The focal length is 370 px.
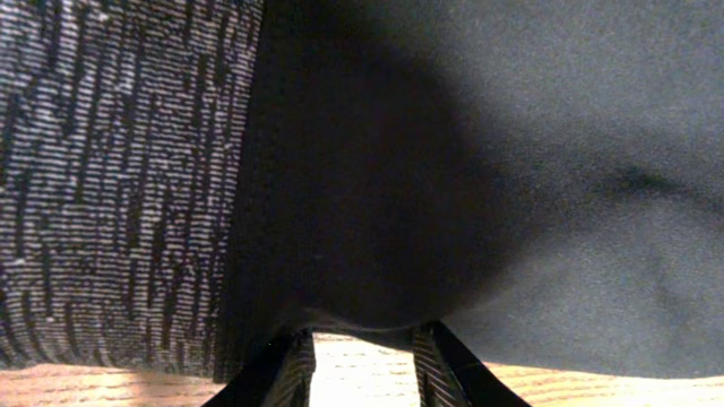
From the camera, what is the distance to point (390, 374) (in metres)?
0.110

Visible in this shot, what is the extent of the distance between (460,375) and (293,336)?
0.119 feet

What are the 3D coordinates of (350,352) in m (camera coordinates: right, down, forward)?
(-0.004, 0.043, 0.106)

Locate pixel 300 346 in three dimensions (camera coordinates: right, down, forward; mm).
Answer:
(-14, 32, 82)

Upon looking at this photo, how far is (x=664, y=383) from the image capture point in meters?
0.138

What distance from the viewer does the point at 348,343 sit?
0.346ft

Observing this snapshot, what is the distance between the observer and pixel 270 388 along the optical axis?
0.059m

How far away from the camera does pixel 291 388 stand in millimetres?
74

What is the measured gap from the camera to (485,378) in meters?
0.062

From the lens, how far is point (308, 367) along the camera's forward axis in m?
0.092

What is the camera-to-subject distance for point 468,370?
64 millimetres

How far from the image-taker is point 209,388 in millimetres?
96

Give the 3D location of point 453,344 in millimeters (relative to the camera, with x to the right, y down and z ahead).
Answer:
(18, 28, 74)
